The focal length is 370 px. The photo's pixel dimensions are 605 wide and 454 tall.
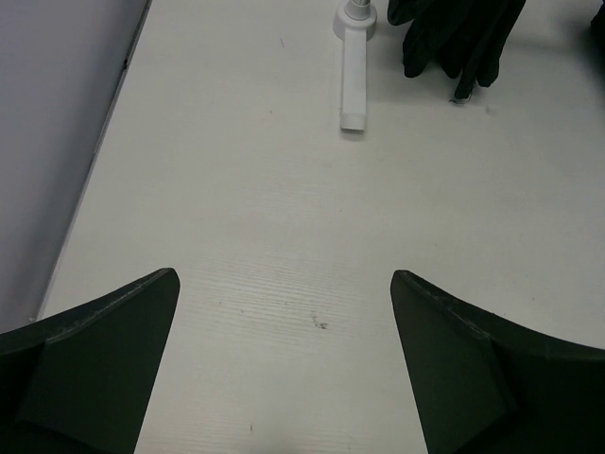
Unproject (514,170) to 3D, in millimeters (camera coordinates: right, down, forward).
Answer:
(264, -76, 447)

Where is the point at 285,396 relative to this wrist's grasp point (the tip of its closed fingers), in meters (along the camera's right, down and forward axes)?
(-0.008, 0.140, 0.204)

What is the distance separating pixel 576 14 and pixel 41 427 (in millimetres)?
746

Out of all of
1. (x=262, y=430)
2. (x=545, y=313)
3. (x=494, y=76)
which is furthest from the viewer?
(x=494, y=76)

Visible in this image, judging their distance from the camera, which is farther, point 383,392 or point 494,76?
point 494,76

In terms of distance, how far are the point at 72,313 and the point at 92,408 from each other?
2.4 centimetres

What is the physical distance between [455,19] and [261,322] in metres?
0.392

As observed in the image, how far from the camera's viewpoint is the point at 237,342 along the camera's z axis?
14.51 inches

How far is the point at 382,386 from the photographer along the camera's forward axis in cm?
36.0

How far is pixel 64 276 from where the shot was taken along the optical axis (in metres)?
0.383

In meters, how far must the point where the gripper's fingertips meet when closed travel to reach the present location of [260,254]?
0.253

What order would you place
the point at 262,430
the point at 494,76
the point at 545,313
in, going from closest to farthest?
the point at 262,430 → the point at 545,313 → the point at 494,76

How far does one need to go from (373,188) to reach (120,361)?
36.8 cm

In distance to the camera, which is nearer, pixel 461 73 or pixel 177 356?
pixel 177 356

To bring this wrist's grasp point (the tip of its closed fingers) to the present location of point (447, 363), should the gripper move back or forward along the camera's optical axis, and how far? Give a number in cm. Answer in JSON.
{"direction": "back", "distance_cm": 5.4}

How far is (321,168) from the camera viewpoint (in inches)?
17.22

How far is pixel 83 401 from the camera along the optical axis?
85mm

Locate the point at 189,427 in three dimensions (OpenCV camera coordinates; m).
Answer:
(-0.102, 0.182, 0.342)

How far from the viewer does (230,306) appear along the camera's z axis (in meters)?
0.380

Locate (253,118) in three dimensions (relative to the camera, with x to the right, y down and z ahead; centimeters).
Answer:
(-5.6, -14.1, 45.6)

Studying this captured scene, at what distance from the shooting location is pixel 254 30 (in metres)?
0.503

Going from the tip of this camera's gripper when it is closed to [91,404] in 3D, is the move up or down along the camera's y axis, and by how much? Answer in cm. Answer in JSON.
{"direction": "down", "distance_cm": 2.4}

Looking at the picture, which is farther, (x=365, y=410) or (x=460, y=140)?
(x=460, y=140)

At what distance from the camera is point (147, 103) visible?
1.497ft

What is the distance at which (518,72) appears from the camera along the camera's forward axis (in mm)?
499

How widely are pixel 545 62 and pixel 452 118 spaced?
17.6 centimetres

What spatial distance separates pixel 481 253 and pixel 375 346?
0.161 metres
